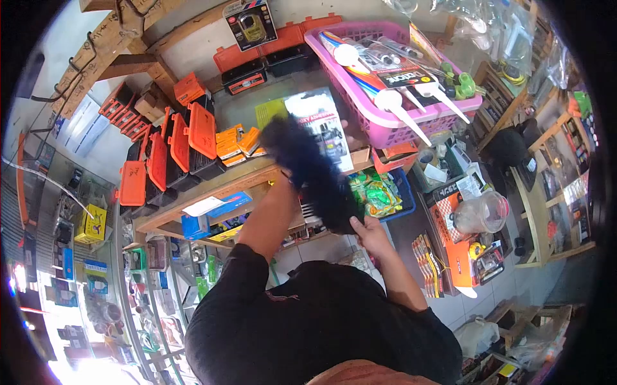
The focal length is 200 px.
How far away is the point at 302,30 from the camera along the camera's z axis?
0.47 m

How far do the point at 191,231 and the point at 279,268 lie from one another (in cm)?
100.6

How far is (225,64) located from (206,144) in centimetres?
35.6

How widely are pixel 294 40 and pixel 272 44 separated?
0.230 ft

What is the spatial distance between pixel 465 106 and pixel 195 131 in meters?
0.55

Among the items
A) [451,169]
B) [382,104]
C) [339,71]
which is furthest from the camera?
[451,169]

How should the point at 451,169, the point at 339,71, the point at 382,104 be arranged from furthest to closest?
the point at 451,169 → the point at 339,71 → the point at 382,104

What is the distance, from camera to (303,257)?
1534mm

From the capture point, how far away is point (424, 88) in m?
0.27

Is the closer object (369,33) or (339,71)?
(339,71)

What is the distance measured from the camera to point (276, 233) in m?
0.39

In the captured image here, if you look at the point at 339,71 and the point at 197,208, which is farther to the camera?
the point at 197,208

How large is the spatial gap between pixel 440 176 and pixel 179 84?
3.367 feet

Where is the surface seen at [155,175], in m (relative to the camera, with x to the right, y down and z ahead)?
(-0.327, -0.045, 0.356)

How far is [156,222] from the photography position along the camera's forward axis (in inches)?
19.29

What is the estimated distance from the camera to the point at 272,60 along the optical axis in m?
0.52

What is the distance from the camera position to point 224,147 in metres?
0.40

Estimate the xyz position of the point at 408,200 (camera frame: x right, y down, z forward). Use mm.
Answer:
(480, 18, 795)

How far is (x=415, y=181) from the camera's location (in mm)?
771

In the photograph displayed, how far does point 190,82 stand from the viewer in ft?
1.57

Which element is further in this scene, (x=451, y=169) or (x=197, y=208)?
(x=451, y=169)

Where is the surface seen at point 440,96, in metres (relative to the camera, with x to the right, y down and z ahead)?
(0.234, -0.168, 0.239)

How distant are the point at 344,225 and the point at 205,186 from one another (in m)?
0.35
